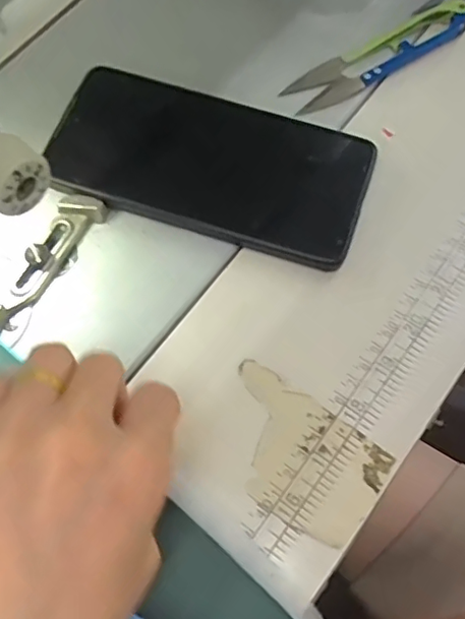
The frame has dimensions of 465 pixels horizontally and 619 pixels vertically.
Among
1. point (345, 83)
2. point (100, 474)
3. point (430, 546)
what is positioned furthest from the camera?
point (430, 546)

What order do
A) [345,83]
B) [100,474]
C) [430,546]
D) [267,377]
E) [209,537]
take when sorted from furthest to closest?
[430,546] > [345,83] > [267,377] > [209,537] > [100,474]

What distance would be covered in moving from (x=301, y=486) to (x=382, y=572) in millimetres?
201

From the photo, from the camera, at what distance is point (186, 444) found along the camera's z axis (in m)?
0.25

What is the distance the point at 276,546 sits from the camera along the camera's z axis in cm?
23.4

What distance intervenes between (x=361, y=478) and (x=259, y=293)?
0.10 metres

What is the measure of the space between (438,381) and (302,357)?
0.06 m

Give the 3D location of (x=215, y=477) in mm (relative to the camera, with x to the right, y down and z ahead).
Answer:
(-8, 74, 246)

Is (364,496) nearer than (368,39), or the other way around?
(364,496)

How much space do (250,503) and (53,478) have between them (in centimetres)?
10.4

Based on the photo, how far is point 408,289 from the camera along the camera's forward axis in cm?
27.9

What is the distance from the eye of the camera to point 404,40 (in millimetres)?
331

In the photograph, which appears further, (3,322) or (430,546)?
(430,546)

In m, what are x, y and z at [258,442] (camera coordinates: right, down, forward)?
(0.012, 0.060, 0.253)

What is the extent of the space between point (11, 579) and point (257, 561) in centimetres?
11.2

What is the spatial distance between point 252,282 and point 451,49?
0.19 metres

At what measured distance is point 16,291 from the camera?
0.28 meters

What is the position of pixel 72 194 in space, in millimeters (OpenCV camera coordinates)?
(-80, -58, 293)

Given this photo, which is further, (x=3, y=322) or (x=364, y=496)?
(x=3, y=322)

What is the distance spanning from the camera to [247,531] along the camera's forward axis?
0.24m

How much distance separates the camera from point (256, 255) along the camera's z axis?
11.33 inches

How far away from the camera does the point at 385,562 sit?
1.276 ft

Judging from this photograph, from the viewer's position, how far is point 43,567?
15.3 cm
